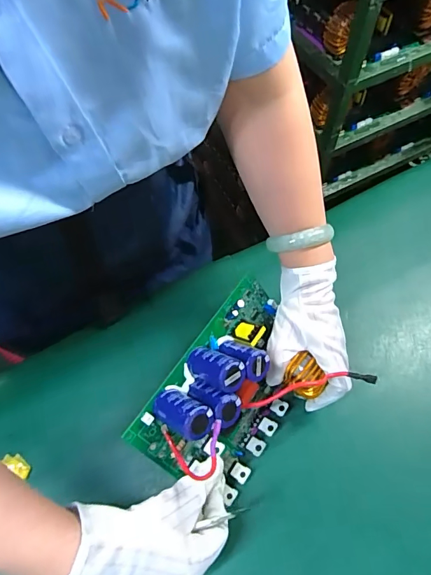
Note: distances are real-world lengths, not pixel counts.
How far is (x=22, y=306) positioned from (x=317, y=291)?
0.349 m

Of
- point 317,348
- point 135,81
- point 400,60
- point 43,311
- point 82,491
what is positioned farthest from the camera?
point 400,60

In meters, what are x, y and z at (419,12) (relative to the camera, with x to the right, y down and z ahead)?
(0.288, -0.387, 0.566)

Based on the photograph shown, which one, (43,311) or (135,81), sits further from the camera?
(43,311)

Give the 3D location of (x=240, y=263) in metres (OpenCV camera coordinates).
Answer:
(0.034, -0.031, 0.548)

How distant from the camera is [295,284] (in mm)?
418

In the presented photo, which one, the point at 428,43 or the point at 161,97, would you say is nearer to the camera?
the point at 161,97

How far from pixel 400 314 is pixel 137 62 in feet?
1.375

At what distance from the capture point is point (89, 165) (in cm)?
29.7

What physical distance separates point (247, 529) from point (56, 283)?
0.328m

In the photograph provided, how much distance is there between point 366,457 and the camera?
44.9cm

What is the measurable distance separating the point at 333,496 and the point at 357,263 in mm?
278

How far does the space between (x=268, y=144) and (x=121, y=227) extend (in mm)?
180

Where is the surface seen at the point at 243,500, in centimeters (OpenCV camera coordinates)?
(3.0, 22.6, 44.1)

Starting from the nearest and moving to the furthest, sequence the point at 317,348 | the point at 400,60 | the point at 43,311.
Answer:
the point at 317,348 → the point at 43,311 → the point at 400,60

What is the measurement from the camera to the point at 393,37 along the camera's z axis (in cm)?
58.3

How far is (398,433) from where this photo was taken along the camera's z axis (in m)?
0.457

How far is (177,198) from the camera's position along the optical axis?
0.549 meters

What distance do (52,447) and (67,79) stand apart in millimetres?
391

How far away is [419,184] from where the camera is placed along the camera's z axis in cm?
59.0

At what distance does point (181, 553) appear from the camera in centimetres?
32.2

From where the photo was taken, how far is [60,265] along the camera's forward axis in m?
0.431

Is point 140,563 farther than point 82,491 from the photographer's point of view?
No
